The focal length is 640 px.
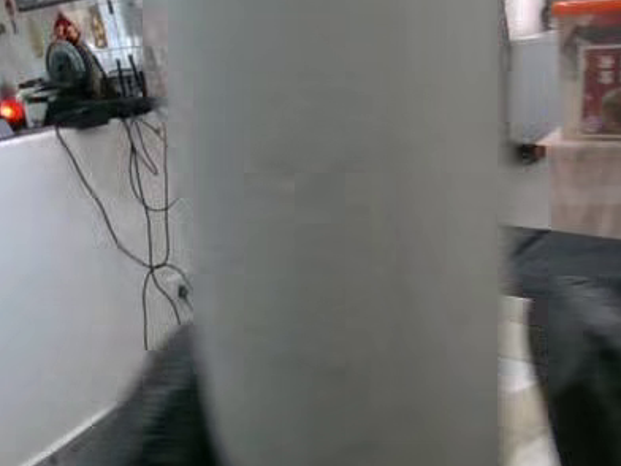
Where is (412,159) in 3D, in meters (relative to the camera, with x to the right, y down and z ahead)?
(0.010, -0.007, 0.059)

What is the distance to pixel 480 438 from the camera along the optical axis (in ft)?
0.220

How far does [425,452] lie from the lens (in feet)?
0.212

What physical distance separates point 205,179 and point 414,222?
20mm

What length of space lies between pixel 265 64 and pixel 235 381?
0.031 metres

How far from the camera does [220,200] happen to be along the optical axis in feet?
0.201

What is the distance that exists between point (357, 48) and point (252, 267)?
0.87 inches

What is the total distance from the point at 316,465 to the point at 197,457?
0.012 m

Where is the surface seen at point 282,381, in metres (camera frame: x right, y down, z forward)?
(-0.003, 0.014, 0.062)

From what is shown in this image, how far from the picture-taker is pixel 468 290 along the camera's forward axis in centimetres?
6.3

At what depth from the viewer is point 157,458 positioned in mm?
63

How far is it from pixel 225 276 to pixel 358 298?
0.013 metres

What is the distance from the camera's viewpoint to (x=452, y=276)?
0.201 feet

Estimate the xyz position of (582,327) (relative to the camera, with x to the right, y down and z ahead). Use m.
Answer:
(0.031, 0.011, 0.072)

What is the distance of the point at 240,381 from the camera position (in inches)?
2.52

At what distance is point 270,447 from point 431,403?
1.7 cm

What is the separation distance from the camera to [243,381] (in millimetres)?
64

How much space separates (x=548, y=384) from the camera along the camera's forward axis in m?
0.077
